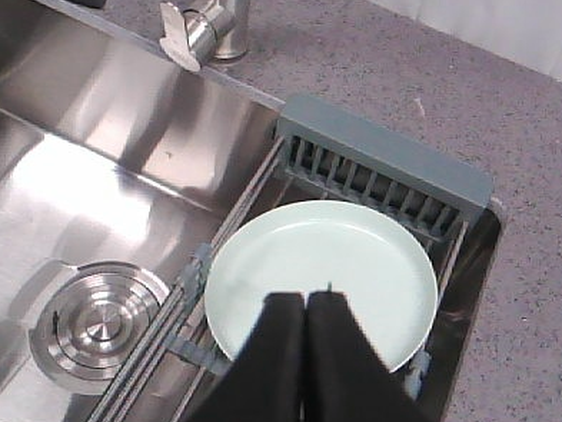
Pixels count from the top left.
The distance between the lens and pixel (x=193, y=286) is 53.9 centimetres.
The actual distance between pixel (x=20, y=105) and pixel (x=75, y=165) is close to 9.1 centimetres.
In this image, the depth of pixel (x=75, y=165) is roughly 79.2 centimetres.
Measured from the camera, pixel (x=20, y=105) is 79.5 centimetres away.
